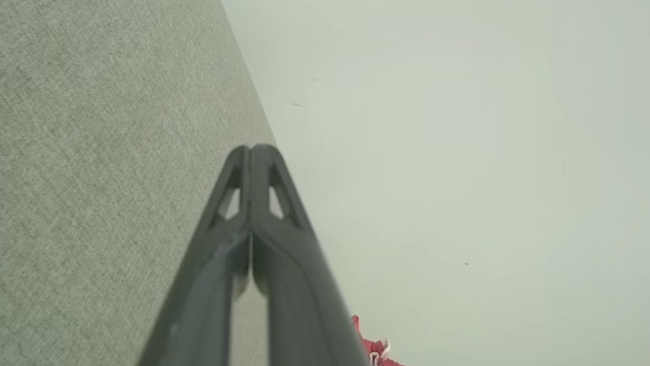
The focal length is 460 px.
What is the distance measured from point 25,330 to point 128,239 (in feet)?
0.244

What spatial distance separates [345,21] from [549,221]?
1.483 ft

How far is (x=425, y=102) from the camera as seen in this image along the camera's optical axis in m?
0.675

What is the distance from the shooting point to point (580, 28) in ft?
2.044

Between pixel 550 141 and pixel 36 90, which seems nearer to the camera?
pixel 36 90

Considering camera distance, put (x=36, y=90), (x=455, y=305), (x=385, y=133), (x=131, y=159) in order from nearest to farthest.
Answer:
(x=36, y=90) → (x=131, y=159) → (x=385, y=133) → (x=455, y=305)

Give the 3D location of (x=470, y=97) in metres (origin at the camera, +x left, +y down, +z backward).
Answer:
(-0.201, -0.121, -0.674)

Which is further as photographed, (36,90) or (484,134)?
(484,134)

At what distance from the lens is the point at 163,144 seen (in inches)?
10.83

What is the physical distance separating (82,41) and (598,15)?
63.0 cm

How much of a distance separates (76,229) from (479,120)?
0.612 metres

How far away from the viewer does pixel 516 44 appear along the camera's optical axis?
632mm

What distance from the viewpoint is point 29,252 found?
0.541 ft

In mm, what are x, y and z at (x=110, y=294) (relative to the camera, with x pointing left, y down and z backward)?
(101, 54, -207)

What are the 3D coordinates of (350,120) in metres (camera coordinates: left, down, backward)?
(-0.037, -0.093, -0.685)

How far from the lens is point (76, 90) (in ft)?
0.673

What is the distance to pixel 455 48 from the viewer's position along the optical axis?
2.072 feet

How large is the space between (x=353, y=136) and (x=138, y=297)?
50.9 centimetres

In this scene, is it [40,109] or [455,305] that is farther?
[455,305]

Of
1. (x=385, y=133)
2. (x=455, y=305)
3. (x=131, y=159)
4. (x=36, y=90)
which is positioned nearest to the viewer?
(x=36, y=90)

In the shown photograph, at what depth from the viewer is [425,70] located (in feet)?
2.120

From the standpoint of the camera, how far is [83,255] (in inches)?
7.67

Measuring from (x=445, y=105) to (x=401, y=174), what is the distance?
12.9cm
